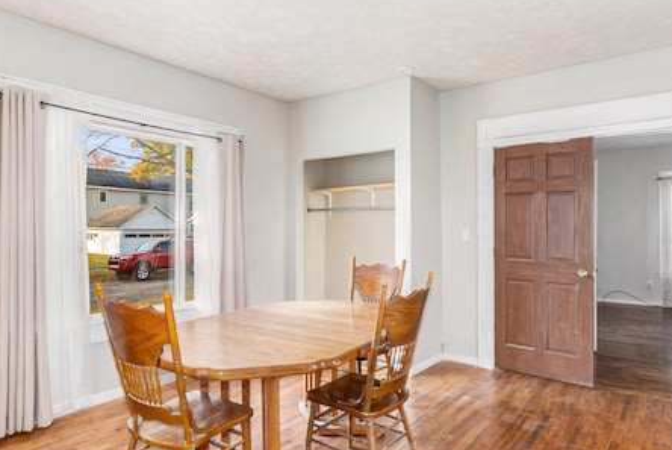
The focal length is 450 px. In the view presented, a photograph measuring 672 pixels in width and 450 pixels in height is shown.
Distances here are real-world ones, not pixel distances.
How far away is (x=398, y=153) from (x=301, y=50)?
126 cm

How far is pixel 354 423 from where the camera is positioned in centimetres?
279

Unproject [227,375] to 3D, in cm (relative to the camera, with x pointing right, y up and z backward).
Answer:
(-42, -58, -177)

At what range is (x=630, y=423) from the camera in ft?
9.70

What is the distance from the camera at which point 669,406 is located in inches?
126

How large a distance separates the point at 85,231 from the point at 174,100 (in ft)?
4.40

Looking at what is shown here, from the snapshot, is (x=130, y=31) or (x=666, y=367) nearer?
(x=130, y=31)

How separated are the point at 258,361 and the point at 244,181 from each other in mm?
2908

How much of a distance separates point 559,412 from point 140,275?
3.46 m

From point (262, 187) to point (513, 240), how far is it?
2.55 metres

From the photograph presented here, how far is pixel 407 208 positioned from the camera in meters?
4.11

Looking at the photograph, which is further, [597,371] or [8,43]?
[597,371]

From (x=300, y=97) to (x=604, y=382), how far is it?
396 centimetres

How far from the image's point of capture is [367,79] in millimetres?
4225

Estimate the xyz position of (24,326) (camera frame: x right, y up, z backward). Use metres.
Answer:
(-1.95, -0.64, -2.92)

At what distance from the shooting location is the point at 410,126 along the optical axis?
163 inches

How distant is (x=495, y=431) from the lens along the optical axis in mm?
2890

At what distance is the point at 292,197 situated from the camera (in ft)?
16.5

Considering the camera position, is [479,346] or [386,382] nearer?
[386,382]

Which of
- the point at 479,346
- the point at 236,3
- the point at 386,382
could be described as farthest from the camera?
the point at 479,346

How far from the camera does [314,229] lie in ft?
17.2

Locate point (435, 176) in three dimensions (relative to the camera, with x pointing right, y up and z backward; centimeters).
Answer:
(100, 48, -448)

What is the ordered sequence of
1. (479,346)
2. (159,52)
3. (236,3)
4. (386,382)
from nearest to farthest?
(386,382) → (236,3) → (159,52) → (479,346)
